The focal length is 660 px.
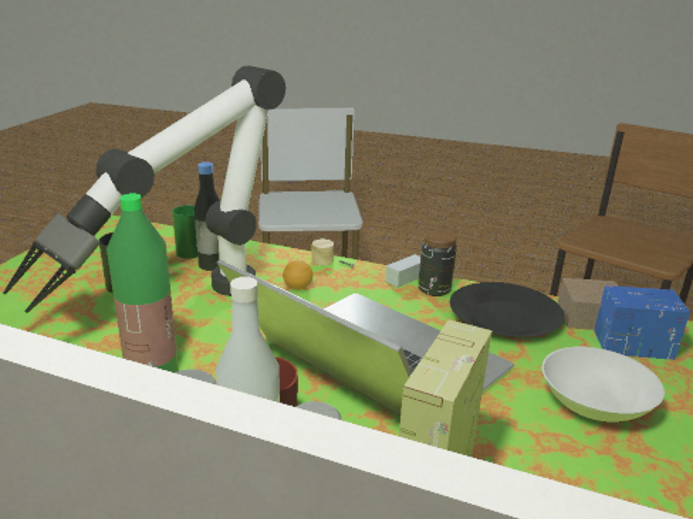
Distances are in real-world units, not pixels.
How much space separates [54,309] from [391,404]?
2.285ft

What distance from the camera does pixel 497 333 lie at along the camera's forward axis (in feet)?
3.872

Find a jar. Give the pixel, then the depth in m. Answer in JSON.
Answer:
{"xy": [438, 263], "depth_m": 1.306}

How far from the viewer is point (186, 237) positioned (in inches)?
56.73

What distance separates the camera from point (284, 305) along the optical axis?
952 millimetres

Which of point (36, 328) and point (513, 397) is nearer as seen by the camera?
point (513, 397)

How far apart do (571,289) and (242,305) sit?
76.2 centimetres

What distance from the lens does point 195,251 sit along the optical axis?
146.2 cm

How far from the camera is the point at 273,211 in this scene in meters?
2.860

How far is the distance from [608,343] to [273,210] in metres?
1.906

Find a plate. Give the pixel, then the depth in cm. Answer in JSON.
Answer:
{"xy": [507, 308], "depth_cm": 130.3}

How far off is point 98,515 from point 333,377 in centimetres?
80.7

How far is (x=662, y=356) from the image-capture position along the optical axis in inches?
46.08

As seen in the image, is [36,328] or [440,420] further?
[36,328]

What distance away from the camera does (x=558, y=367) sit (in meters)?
1.087

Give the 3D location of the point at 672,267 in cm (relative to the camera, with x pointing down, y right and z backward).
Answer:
(3.1, 115.9, -248.0)

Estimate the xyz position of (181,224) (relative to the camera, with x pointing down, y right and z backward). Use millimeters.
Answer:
(-77, -367, -1428)

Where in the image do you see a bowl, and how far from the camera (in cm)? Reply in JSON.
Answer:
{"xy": [602, 383], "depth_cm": 108.6}

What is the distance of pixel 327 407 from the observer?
2.678 feet

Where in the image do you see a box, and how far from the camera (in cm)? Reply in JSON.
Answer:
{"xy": [641, 322], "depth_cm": 114.6}

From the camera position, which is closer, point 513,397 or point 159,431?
point 159,431
